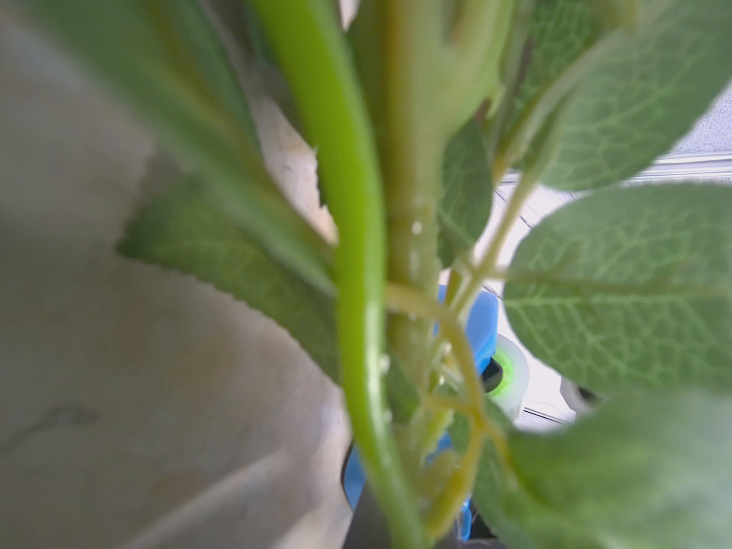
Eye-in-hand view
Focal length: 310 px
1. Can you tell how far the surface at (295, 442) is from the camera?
81mm
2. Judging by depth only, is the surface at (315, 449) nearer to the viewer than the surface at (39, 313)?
Nope
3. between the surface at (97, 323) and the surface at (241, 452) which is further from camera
The surface at (241, 452)
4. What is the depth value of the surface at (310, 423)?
87mm
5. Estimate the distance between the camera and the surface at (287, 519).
80mm
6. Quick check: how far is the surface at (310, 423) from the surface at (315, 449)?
10mm
